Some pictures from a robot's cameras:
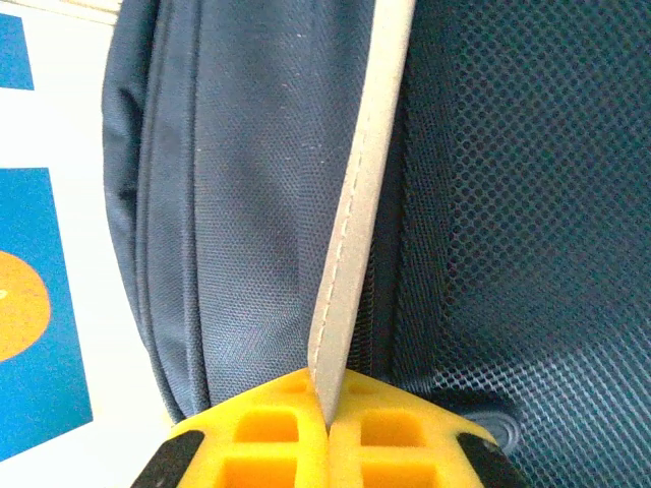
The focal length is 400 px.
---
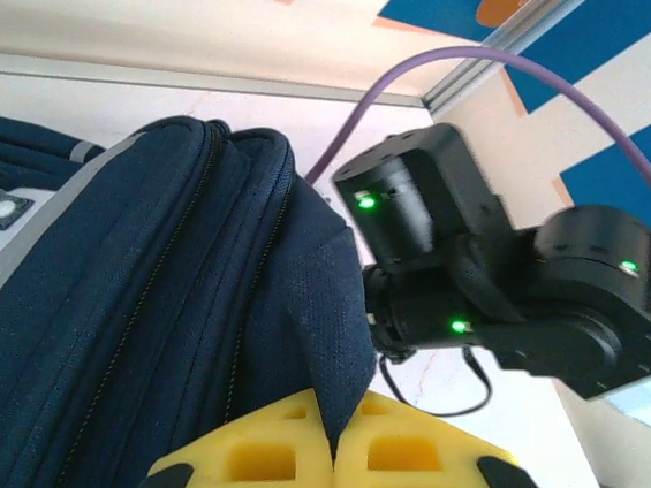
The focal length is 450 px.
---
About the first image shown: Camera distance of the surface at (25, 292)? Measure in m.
Depth: 0.576 m.
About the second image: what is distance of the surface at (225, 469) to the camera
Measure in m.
That's 0.064 m.
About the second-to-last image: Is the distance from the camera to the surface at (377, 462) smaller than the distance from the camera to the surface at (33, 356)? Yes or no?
yes
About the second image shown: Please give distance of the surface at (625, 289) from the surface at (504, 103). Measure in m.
It comes to 0.673 m.
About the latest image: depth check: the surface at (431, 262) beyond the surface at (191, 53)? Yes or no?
no
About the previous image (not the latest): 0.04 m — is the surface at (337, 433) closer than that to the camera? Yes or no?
no
